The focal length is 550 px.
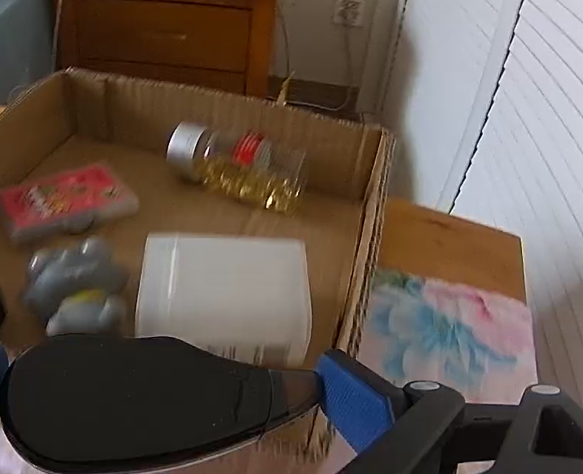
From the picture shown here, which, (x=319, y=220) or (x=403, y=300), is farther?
(x=319, y=220)

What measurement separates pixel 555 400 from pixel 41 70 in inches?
47.01

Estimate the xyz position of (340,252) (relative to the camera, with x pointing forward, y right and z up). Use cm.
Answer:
(36.9, 3.3, -1.0)

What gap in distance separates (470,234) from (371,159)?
4.16 inches

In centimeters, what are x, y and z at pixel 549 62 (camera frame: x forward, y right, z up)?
(54.6, 29.6, 18.5)

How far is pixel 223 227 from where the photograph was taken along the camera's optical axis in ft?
1.213

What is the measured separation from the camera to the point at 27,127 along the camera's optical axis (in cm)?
35.9

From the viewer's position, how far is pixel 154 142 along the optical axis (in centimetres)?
41.5

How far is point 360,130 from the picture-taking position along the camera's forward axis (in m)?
0.377

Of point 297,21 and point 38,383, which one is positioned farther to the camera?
point 297,21

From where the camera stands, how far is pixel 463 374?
1.046 feet

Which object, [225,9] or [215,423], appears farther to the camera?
[225,9]

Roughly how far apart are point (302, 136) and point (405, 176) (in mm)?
900

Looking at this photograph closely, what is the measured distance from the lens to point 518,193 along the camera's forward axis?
0.617 m

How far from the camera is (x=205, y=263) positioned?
274 mm

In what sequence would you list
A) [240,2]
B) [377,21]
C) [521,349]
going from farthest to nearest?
[377,21] → [240,2] → [521,349]

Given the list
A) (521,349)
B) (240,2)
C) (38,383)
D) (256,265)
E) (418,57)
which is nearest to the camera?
(38,383)

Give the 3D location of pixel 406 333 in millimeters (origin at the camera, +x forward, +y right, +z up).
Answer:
(338, 73, -59)

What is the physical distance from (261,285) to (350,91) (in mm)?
1447

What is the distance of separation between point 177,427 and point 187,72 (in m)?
1.139

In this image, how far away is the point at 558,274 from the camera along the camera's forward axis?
507 millimetres

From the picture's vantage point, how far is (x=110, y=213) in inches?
13.62

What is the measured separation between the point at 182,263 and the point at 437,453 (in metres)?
0.207
